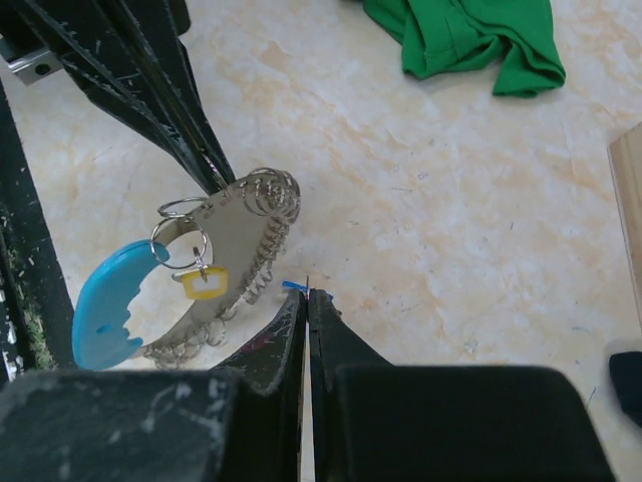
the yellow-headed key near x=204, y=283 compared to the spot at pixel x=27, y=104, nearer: The yellow-headed key near x=204, y=283.
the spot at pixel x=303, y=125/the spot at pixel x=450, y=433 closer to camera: The spot at pixel x=450, y=433.
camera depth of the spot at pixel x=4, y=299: 29.1cm.
